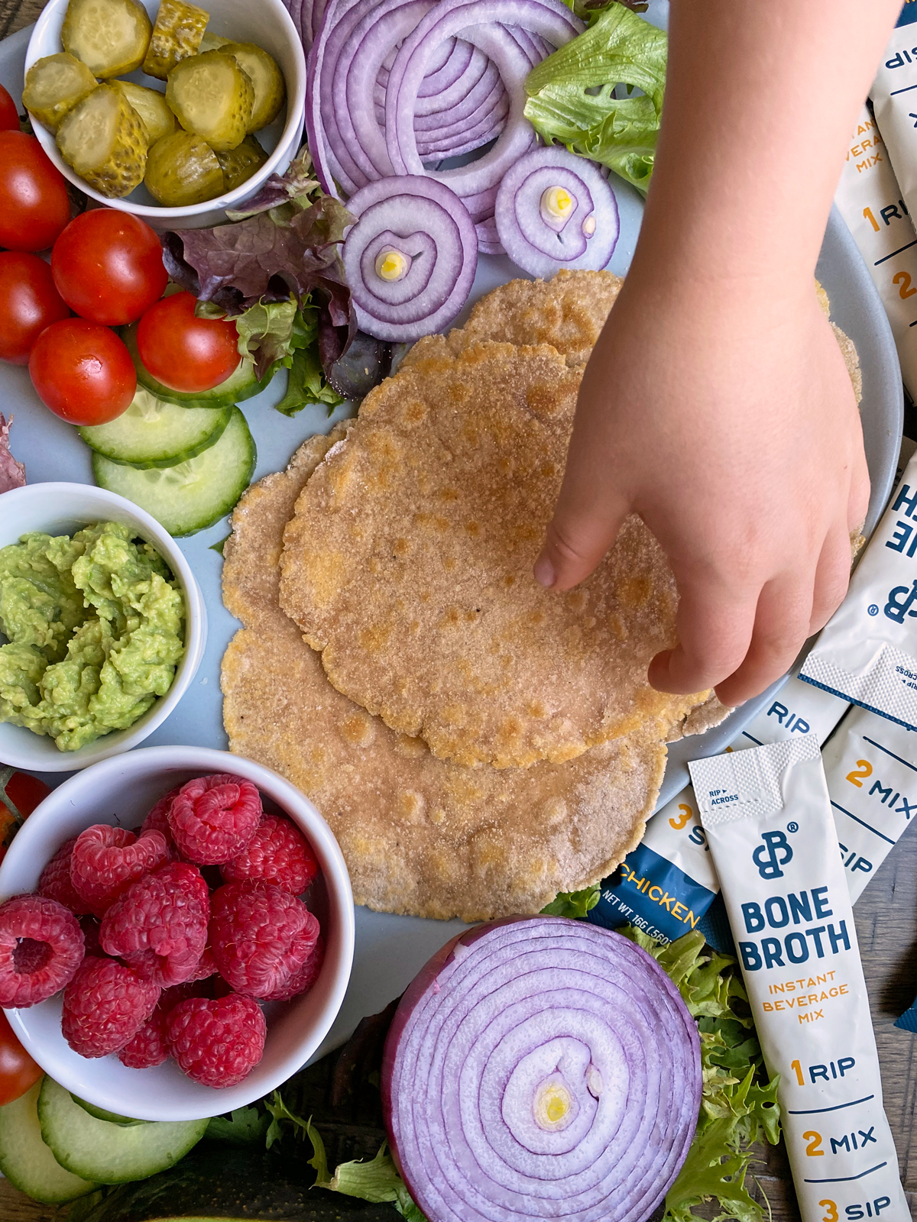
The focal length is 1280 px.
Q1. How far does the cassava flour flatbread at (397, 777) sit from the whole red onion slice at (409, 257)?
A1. roughly 13.7 cm

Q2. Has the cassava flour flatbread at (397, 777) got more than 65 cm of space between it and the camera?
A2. no

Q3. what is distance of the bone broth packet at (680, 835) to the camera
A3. roughly 34.9 cm

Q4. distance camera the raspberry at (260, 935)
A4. roughly 28.1 cm

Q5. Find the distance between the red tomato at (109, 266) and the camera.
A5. roughly 31.2 cm

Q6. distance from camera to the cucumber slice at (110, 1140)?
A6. roughly 32.4 cm

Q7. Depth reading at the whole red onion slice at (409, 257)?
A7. roughly 33.7 cm

